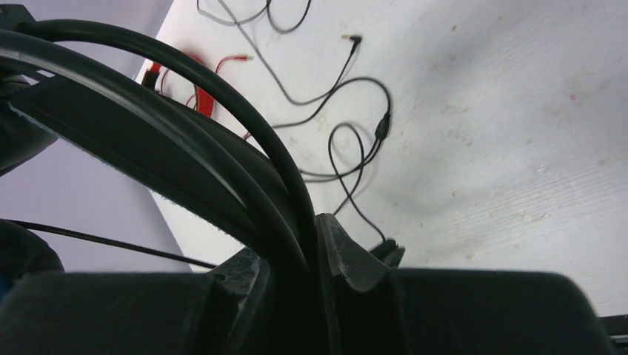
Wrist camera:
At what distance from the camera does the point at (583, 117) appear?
about 29.5 cm

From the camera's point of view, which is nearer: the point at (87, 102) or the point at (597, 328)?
the point at (597, 328)

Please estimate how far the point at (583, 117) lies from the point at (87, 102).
about 37.8 cm

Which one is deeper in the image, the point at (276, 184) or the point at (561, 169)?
the point at (561, 169)

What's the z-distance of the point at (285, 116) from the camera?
about 50.7 cm

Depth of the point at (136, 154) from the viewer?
about 8.2 cm

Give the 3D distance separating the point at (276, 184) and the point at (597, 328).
about 9.1 cm

